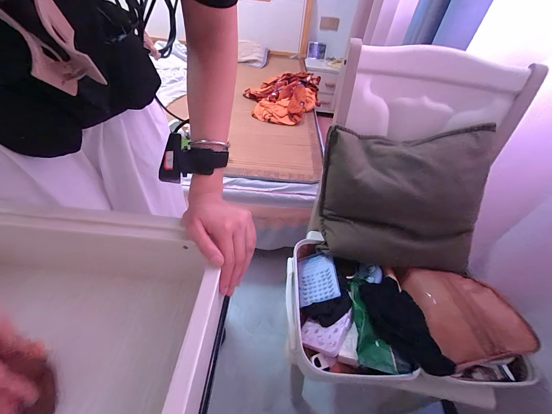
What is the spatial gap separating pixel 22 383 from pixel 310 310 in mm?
455

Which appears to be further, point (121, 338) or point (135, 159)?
point (135, 159)

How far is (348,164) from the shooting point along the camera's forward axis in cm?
52.6

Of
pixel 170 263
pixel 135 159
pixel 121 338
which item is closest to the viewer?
pixel 121 338

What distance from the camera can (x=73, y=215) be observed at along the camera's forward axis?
0.338 meters

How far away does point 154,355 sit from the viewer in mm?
332

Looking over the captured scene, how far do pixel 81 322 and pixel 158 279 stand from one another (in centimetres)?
11.0

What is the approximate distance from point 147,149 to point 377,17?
1785 millimetres

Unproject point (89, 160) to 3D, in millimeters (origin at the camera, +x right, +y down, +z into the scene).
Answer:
(-337, -83, 425)

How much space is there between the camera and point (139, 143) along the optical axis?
1.500ft

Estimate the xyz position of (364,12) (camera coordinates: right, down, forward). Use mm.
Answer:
(662, -1452, 1759)

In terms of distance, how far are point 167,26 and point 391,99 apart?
2.137 ft

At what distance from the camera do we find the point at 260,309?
0.973 meters

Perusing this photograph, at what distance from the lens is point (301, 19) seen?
6.999 ft

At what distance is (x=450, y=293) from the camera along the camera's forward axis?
49.0cm

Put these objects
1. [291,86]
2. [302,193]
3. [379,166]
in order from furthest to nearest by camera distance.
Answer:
[291,86]
[302,193]
[379,166]

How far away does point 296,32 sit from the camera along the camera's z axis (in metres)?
2.160

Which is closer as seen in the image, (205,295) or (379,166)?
(205,295)

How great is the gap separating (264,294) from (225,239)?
77.7 centimetres

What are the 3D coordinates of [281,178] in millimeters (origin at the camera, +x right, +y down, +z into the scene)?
(21, -103, 858)

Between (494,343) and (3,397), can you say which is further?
(494,343)

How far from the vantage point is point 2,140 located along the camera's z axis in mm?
316

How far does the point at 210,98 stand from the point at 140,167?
0.830 feet
